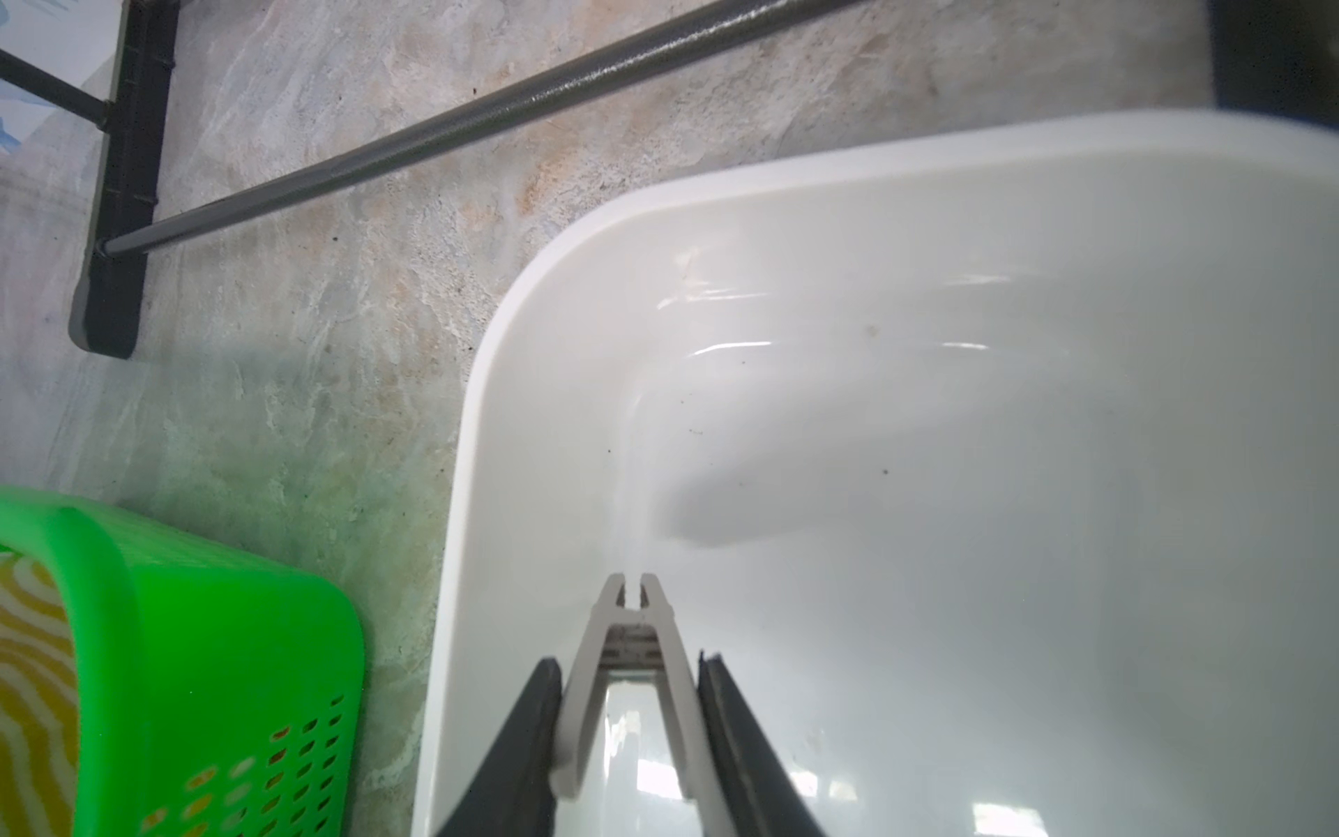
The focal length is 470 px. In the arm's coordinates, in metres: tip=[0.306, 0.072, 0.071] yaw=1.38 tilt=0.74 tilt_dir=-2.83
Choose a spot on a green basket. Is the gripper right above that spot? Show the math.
Green basket: pixel (216, 640)
Going straight down, the gripper lands at: (643, 686)
Offset right in the picture: about -0.140 m
Offset up in the picture: about -0.005 m, ignoring height (the point only appears above the landing spot because of the viewpoint)
Picture right, in the arm's axes = (cos(yaw), sin(yaw)) = (cos(1.38), sin(1.38)) = (0.190, 0.982)
Picture up, in the arm's axes = (-sin(yaw), cos(yaw)) = (-0.982, 0.190)
Move = offset right * picture right + offset up * picture up = -0.140 * (0.190, 0.982) + (-0.005) * (-0.982, 0.190) = (-0.022, -0.138) m
New position = tip + move = (0.306, 0.072) + (-0.022, -0.138) = (0.284, -0.066) m
Distance to move = sqrt((-0.022)^2 + (-0.138)^2) = 0.140 m
Lined up (within 0.02 m)? 0.140 >= 0.02, so no
